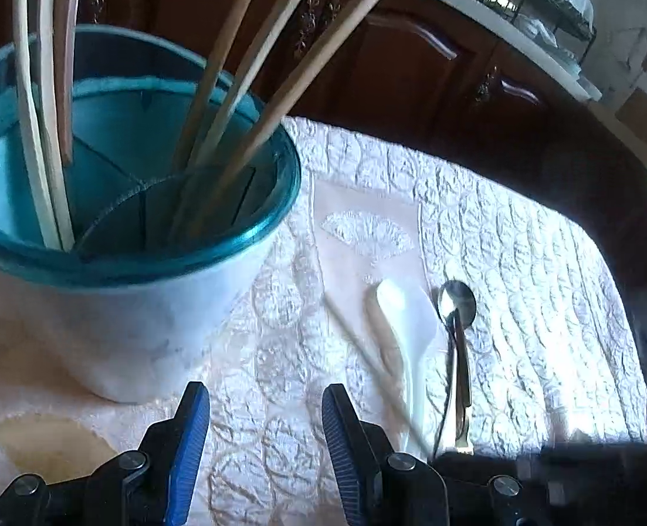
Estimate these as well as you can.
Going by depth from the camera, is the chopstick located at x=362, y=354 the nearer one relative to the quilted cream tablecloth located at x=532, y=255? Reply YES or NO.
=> YES
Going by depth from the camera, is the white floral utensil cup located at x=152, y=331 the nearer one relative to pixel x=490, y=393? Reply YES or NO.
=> YES
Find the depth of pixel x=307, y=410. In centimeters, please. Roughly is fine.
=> About 18 cm
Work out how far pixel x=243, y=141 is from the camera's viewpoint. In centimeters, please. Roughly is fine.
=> About 13 cm
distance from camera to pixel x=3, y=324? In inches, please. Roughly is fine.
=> About 5 in
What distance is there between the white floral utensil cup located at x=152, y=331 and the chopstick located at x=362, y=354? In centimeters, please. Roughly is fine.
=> About 15 cm
